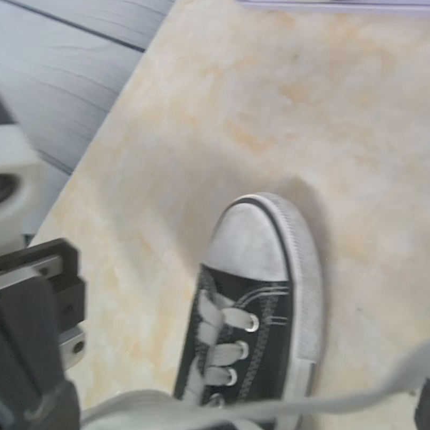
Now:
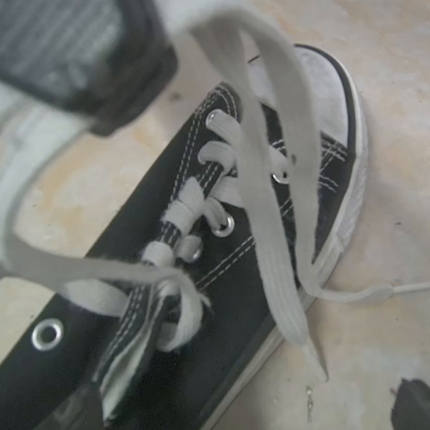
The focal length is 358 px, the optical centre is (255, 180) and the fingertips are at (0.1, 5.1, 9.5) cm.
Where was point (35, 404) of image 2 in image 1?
out of view
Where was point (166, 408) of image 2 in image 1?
out of view
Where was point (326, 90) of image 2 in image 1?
[260, 239]
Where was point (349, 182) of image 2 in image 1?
[295, 310]
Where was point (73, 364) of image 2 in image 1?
out of view
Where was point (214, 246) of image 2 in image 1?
[229, 392]
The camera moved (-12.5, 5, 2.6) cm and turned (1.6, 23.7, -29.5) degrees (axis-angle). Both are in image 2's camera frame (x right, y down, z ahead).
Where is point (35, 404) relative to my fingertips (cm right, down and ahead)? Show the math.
Match in image 1: out of view, so can't triangulate
Depth by eye ≈ 9.8 cm
Right of the camera ≈ -6.0 cm
Down from the camera ≈ 5.7 cm
From the fingertips = (right, down, depth) - fingertips = (-6.0, 5.7, 9.8) - (0.1, 5.1, 9.5) = (-6.1, 0.6, 0.3) cm
Between the fingers? no
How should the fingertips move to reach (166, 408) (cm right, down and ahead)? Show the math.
Match in image 1: out of view, so can't triangulate
Depth by eye ≈ 10.4 cm
Right of the camera ≈ -2.6 cm
Down from the camera ≈ 6.2 cm
From the fingertips = (right, down, depth) - fingertips = (-2.6, 6.2, 10.4) - (0.1, 5.1, 9.5) = (-2.7, 1.1, 0.9) cm
Between the fingers? maybe
